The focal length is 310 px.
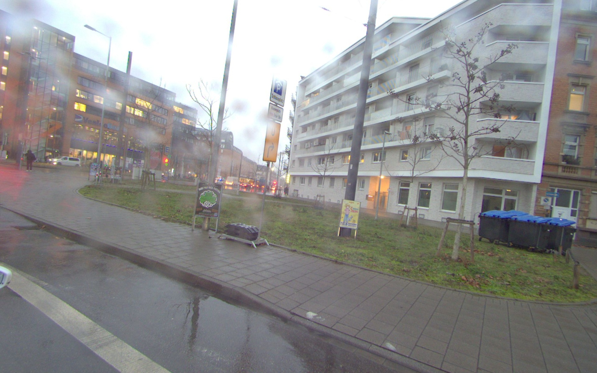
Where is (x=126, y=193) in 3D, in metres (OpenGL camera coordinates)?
(-8.62, 0.07, -15.24)

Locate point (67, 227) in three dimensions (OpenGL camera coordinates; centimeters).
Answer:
(-529, -71, -698)

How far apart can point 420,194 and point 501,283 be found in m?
24.6

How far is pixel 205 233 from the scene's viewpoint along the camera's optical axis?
804 cm

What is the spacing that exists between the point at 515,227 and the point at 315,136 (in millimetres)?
38069

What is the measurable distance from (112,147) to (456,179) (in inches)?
987

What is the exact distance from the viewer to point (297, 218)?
47.5 feet

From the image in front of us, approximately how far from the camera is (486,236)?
14.2 metres

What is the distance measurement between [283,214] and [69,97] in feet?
282

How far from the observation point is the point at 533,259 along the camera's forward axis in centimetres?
1058

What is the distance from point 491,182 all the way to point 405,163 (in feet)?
27.0

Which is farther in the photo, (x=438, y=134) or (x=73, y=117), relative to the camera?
(x=73, y=117)

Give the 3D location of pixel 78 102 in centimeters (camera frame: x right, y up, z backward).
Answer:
(-5571, 2240, -7729)

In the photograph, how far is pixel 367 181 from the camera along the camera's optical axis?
37189 mm

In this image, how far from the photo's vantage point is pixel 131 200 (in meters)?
13.0

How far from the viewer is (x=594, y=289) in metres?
7.02

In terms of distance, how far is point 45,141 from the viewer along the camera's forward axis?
233ft

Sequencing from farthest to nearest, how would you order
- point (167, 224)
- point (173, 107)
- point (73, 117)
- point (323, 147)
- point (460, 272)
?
point (73, 117)
point (323, 147)
point (173, 107)
point (167, 224)
point (460, 272)

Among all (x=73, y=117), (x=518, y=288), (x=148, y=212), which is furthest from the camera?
(x=73, y=117)

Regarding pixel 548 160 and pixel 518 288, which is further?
pixel 548 160

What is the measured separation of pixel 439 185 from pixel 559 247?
600 inches

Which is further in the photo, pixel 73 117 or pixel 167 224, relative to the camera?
pixel 73 117

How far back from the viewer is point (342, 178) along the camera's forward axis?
4253 centimetres
